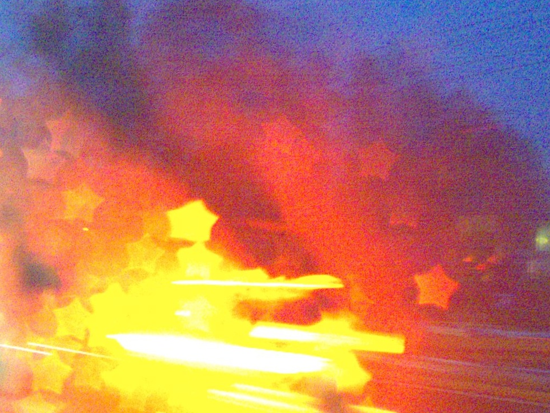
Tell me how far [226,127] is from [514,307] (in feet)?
227

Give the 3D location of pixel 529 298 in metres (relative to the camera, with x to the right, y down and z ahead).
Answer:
(31.25, 11.15, 71.51)

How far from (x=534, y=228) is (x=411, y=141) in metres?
43.4

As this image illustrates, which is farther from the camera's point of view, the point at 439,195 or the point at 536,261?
the point at 536,261

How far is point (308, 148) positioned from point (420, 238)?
6.59 metres

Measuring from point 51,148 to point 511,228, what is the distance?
1497 inches

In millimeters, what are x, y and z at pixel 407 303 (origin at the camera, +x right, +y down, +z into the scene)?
(5898, 4234, 25467)

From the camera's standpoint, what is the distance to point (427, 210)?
2427cm

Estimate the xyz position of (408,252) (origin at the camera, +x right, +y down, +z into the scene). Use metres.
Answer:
(5.56, 1.91, 24.15)

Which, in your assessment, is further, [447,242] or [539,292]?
[539,292]

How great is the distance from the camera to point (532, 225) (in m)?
55.3

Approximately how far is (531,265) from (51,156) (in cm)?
4268

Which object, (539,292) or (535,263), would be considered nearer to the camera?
(535,263)

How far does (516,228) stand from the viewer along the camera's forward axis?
5078 cm

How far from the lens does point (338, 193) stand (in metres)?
24.1

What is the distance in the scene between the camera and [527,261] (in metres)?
53.9

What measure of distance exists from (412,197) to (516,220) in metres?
32.8

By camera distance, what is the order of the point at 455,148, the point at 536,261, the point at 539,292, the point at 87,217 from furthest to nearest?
the point at 539,292 > the point at 536,261 > the point at 87,217 > the point at 455,148

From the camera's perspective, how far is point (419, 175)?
24281 millimetres

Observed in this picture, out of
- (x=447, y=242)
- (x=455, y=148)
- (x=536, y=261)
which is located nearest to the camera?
(x=455, y=148)

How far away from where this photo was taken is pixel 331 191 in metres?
24.2

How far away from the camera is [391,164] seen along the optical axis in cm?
2355

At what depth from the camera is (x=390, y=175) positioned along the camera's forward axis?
23.5 meters
